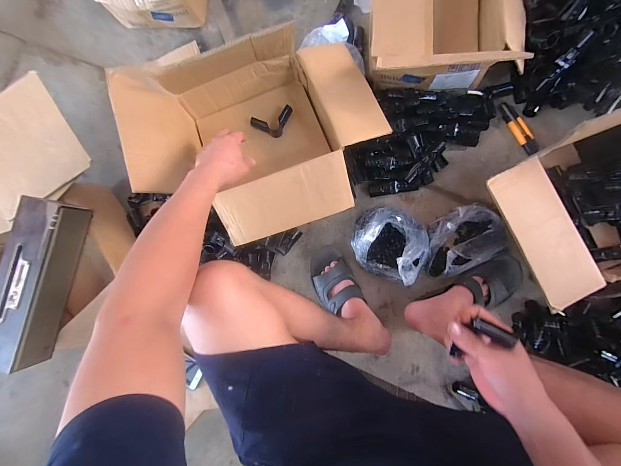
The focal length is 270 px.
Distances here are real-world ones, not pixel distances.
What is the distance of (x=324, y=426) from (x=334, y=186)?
17.61 inches

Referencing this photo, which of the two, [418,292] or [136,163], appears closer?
[136,163]

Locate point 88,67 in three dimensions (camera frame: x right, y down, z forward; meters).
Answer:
(-0.729, -0.543, 0.869)

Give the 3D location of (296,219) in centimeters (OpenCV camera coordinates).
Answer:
(-3.3, -3.1, 61.4)

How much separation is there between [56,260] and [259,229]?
466 mm

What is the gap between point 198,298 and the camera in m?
0.36

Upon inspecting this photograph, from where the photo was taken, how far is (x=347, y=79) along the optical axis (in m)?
0.62

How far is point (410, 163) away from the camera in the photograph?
69.2cm

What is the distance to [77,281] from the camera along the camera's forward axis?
662 millimetres

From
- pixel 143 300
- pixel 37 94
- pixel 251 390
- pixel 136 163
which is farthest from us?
pixel 37 94

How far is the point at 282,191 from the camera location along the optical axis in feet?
1.90

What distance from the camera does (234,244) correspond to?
0.63 meters

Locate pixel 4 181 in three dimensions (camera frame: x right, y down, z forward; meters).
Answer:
(-0.755, -0.128, 0.655)

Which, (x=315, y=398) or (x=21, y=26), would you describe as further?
(x=21, y=26)

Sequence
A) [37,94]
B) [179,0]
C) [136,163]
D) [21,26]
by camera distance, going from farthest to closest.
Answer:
[21,26], [179,0], [37,94], [136,163]

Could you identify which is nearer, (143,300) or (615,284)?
(143,300)

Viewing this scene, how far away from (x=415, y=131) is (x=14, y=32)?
4.629ft

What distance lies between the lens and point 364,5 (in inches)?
30.96

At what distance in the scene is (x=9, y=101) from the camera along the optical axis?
26.76 inches

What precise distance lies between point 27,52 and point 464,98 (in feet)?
4.68

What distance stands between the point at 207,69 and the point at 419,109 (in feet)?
1.67

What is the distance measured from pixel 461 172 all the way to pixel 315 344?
0.59 m

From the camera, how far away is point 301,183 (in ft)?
1.91
